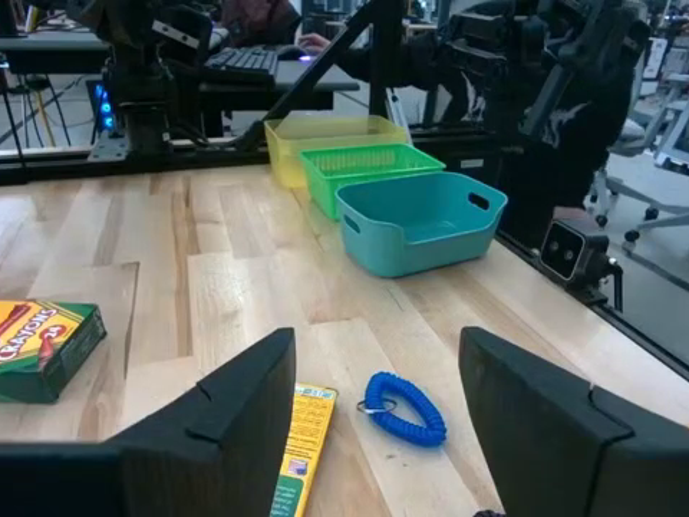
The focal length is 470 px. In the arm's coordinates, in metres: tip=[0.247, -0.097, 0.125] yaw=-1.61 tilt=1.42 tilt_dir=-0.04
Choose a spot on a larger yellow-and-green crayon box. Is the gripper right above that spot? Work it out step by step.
Larger yellow-and-green crayon box: at (5, 351)
Where the gripper would land: below the image
Gap right in the image ≈ -0.217 m
Gap up in the image ≈ 0.138 m
Image right, in the arm's axes = (cos(yaw), sin(yaw)) = (cos(-1.61), sin(-1.61)) = (-0.039, -0.999)
Image up, in the arm's axes = (-sin(yaw), cos(yaw)) = (0.999, -0.039)
Move = gap right * image right + gap up * image up = -0.217 * (-0.039, -0.999) + 0.138 * (0.999, -0.039) = (0.146, 0.211) m
Goal = tip + move = (0.247, -0.097) + (0.146, 0.211) = (0.393, 0.114) m
Distance to move = sqrt(0.146^2 + 0.211^2) = 0.257 m
Lined up (within 0.02 m)? 0.257 >= 0.02, so no
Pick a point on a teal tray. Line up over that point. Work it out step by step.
Teal tray: at (418, 220)
Where the gripper would land: below the image
Gap right in the image ≈ 0.078 m
Gap up in the image ≈ 0.377 m
Image right, in the arm's axes = (cos(yaw), sin(yaw)) = (cos(-1.61), sin(-1.61)) = (-0.039, -0.999)
Image up, in the arm's axes = (-sin(yaw), cos(yaw)) = (0.999, -0.039)
Move = gap right * image right + gap up * image up = 0.078 * (-0.039, -0.999) + 0.377 * (0.999, -0.039) = (0.374, -0.093) m
Goal = tip + move = (0.247, -0.097) + (0.374, -0.093) = (0.621, -0.190) m
Distance to move = sqrt(0.374^2 + (-0.093)^2) = 0.385 m
Lined up to begin with (within 0.02 m)? 0.385 >= 0.02, so no
